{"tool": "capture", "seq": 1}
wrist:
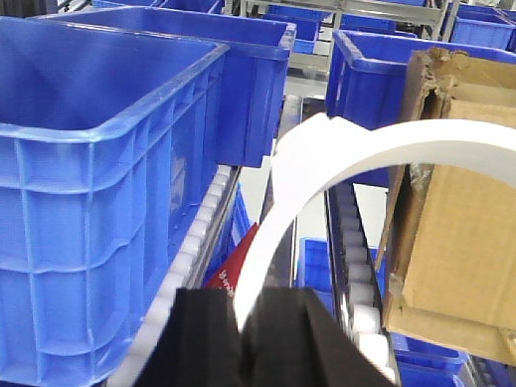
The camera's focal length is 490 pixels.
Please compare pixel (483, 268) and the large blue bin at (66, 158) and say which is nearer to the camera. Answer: large blue bin at (66, 158)
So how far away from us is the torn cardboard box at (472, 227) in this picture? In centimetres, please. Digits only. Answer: 34.9
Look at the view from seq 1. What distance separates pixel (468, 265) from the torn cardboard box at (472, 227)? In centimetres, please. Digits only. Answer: 2.9
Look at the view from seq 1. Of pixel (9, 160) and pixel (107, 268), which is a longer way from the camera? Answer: pixel (107, 268)
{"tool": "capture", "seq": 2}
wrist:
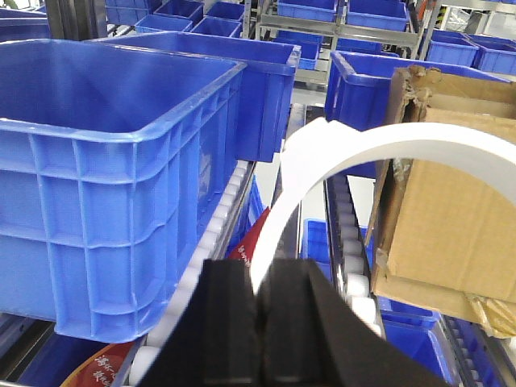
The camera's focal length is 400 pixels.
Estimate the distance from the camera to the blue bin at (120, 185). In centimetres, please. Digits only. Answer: 24.9
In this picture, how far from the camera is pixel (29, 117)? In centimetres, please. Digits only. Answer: 58.9
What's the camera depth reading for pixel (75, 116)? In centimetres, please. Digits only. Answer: 65.7
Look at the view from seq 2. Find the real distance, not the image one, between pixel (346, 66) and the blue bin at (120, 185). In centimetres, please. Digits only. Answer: 56.3
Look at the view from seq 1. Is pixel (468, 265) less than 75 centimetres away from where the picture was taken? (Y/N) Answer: Y
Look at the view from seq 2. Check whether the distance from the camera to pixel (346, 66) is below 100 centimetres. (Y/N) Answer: Y
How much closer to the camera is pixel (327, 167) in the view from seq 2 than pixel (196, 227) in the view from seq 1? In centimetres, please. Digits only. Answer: 39.6
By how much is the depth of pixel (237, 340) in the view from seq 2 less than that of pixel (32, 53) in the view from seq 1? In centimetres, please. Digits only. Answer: 54.2
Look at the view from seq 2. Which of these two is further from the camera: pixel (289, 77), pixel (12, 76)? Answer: pixel (289, 77)
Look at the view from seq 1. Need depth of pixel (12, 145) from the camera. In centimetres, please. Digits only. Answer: 23.0
